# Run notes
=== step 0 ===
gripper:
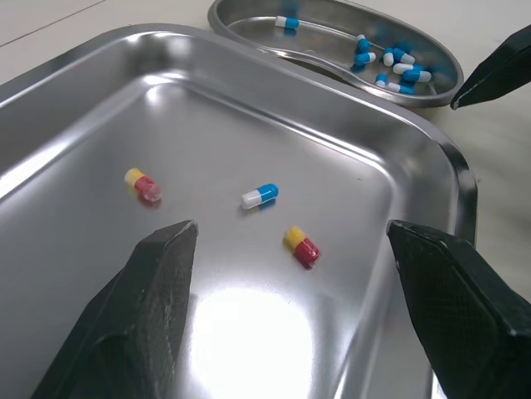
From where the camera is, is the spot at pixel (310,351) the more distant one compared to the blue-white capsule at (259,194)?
Nope
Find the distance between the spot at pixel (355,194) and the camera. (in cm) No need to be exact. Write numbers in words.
Seventeen centimetres
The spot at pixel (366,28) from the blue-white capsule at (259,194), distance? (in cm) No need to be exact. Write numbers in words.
Twenty centimetres
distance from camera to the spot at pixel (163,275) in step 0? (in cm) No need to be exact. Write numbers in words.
Seven centimetres
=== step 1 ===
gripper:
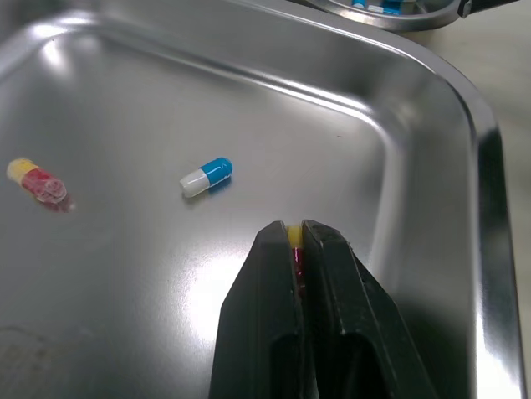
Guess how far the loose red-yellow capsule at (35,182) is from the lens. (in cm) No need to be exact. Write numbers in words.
Ten centimetres
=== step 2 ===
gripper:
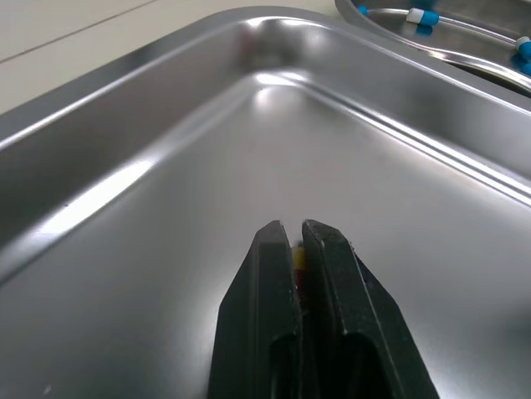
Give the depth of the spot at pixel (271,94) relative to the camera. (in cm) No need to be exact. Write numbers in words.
Fourteen centimetres
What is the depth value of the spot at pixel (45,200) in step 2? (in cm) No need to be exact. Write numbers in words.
Nine centimetres
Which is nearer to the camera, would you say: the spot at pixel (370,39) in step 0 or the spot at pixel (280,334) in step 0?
The spot at pixel (280,334) in step 0
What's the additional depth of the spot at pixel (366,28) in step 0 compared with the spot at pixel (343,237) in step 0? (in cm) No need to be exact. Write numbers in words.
Eleven centimetres
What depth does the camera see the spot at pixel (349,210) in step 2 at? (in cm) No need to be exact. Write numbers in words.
Eleven centimetres
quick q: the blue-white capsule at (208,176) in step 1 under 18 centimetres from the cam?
Yep
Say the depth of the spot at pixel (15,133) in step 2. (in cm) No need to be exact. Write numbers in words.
Nine centimetres
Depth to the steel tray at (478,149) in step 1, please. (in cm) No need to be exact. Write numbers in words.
Ten centimetres
